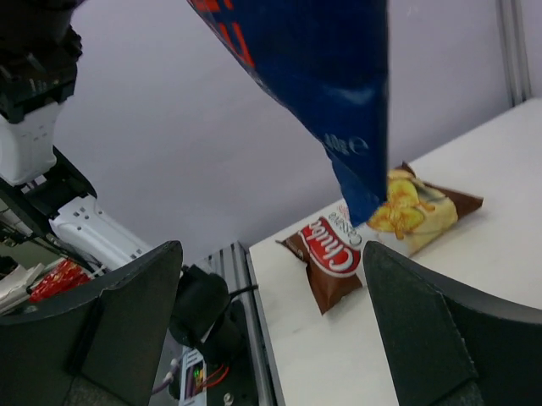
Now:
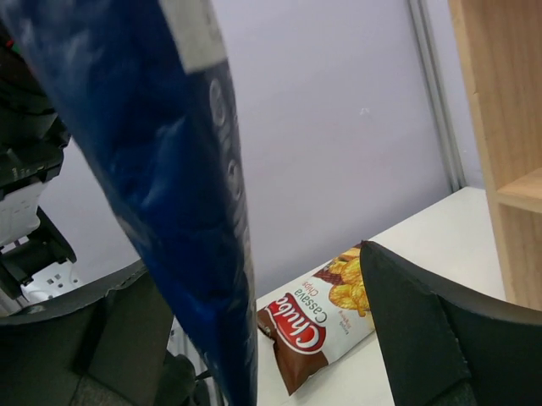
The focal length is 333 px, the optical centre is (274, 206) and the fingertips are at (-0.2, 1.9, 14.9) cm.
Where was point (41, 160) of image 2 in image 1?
[57, 70]
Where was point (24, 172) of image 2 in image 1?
[41, 86]
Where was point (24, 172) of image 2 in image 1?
[42, 86]
